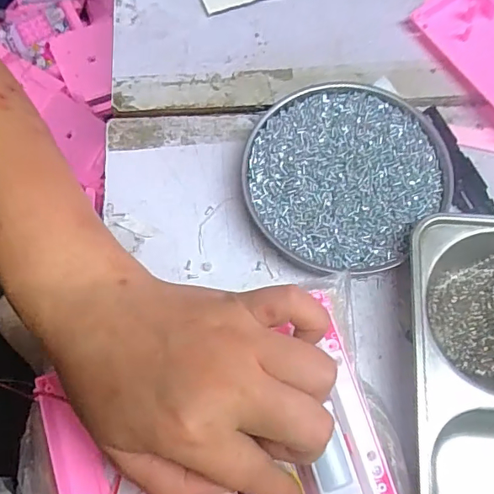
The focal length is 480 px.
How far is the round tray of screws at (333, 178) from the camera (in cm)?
32.7
